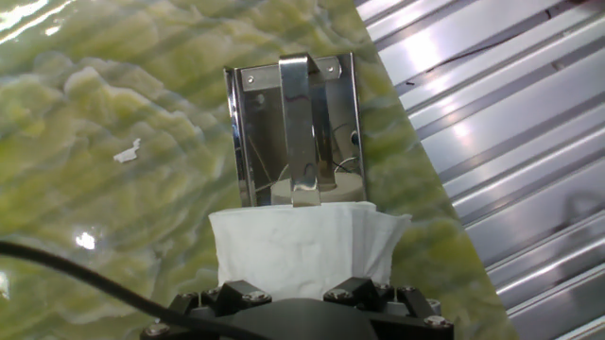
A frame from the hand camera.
[request] Now find how far the spot at pixel <99, 148> is from the holder at <260, 132>. Measure in cm. Answer in JSON.
[reply] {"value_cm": 13.5}
[request] If you stretched a string from the spot at pixel <480, 236> straight to the spot at pixel <12, 154>, how long would it be (cm)? Answer in JSON.
[reply] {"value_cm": 39.2}
[request] From this vantage point, how far off is the holder at <260, 132> (cm)? Answer in JSON.
[reply] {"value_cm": 34.5}
[request] Need depth of the spot at pixel <99, 148> from the camera. Measure in cm. Answer in JSON.
[reply] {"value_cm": 35.5}
[request] What's the camera's distance to the spot at pixel <480, 236> (cm)? Answer in JSON.
[reply] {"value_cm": 34.7}
